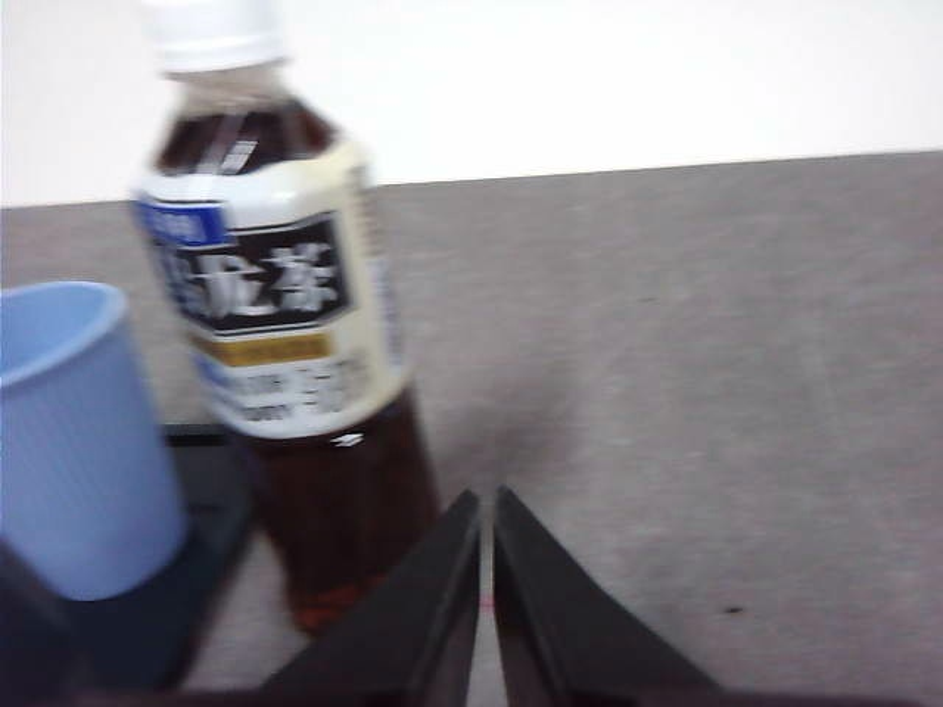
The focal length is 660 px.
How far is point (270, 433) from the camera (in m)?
0.19
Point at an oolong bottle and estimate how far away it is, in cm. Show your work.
Pixel: (286, 338)
Edge pixels: (183, 334), (379, 257)
Size in pixels = √((379 − 183)² + (334 − 257)²) = 211 px
Physical size ≈ 5.9 cm
Distance = focal length × physical size / size in pixels = 660 × 5.9 / 211 = 18.5 cm
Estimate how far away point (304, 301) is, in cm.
17.3
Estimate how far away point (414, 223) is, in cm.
58.2
